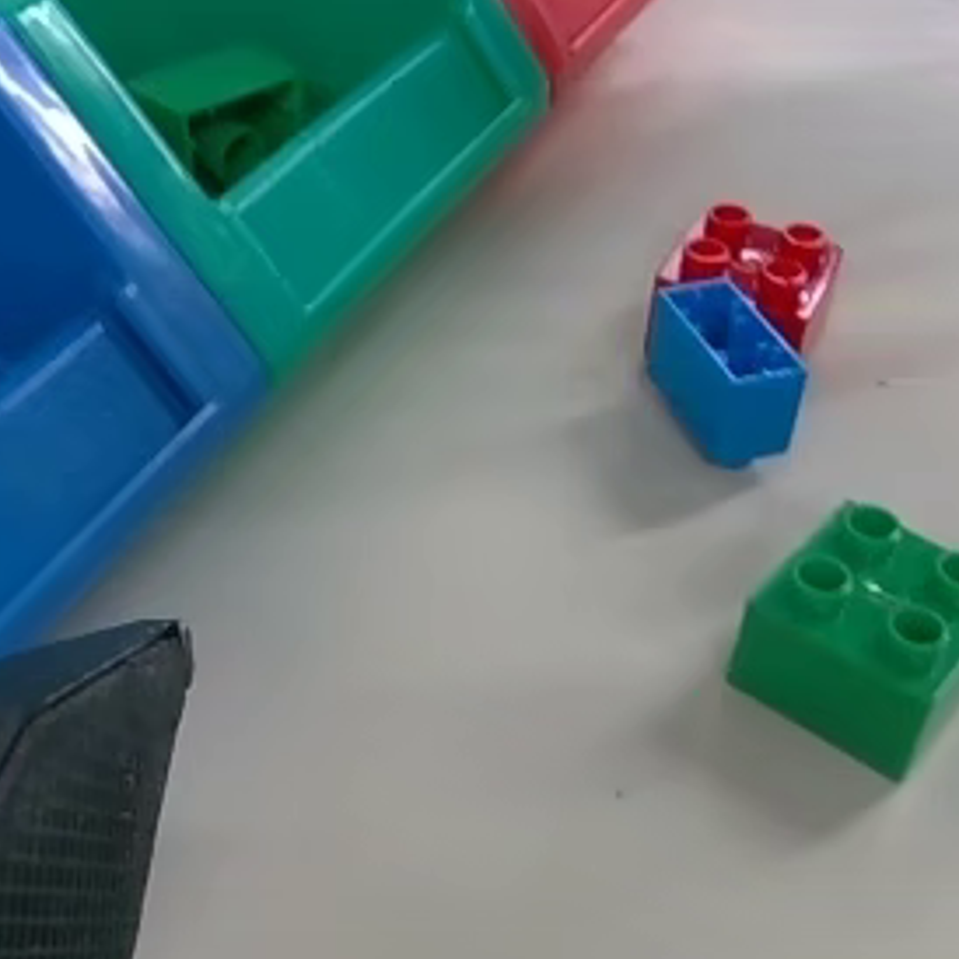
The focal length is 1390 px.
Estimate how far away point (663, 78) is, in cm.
36.9
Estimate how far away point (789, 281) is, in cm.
26.7
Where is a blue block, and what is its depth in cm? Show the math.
Location: (726, 372)
Edge pixels: (665, 292), (783, 449)
Apparent size = √((783 − 665)² + (449 − 292)²) = 196 px
Real size ≈ 3.7 cm
Distance from the camera = focal length × real size / apparent size = 1390 × 3.7 / 196 = 26.2 cm
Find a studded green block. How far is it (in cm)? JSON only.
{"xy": [876, 628], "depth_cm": 20.6}
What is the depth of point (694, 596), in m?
0.235
